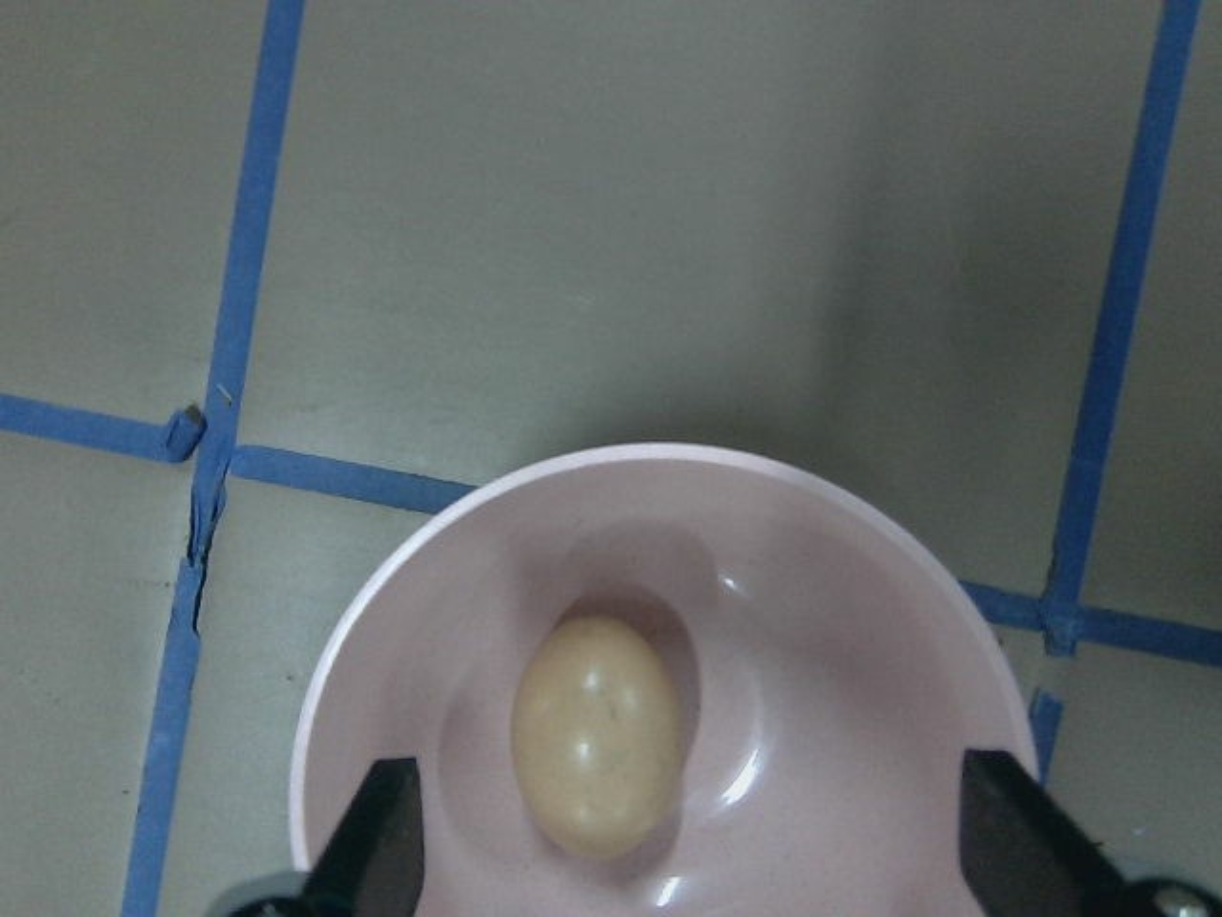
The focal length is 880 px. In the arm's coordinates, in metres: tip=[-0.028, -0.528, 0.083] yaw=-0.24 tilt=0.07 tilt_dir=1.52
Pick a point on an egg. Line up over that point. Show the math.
Egg: pixel (596, 702)
Where the gripper would land: (671, 693)
Error right in the image ≈ -0.017 m
Error up in the image ≈ 0.000 m
Image right, in the arm's axes = (cos(yaw), sin(yaw)) = (cos(-0.24), sin(-0.24)) = (0.971, -0.238)
Image up, in the arm's axes = (-sin(yaw), cos(yaw)) = (0.238, 0.971)
Move = error right × image right + error up × image up = -0.017 × (0.971, -0.238) + 0.000 × (0.238, 0.971) = (-0.017, 0.004) m
Goal = tip + move = (-0.028, -0.528) + (-0.017, 0.004) = (-0.045, -0.524) m
Length of the move = √((-0.017)² + 0.004²) = 0.017 m
Lined up before the move (within 0.02 m)? 0.017 < 0.02, so yes
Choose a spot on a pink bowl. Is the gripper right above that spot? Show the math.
Pink bowl: pixel (837, 667)
Where the gripper would land: (671, 693)
Error right in the image ≈ 0.042 m
Error up in the image ≈ 0.003 m
Image right, in the arm's axes = (cos(yaw), sin(yaw)) = (cos(-0.24), sin(-0.24)) = (0.971, -0.238)
Image up, in the arm's axes = (-sin(yaw), cos(yaw)) = (0.238, 0.971)
Move = error right × image right + error up × image up = 0.042 × (0.971, -0.238) + 0.003 × (0.238, 0.971) = (0.041, -0.007) m
Goal = tip + move = (-0.028, -0.528) + (0.041, -0.007) = (0.013, -0.535) m
Length of the move = √(0.041² + (-0.007)²) = 0.042 m
Lined up (within 0.02 m)? 0.042 ≥ 0.02, so no
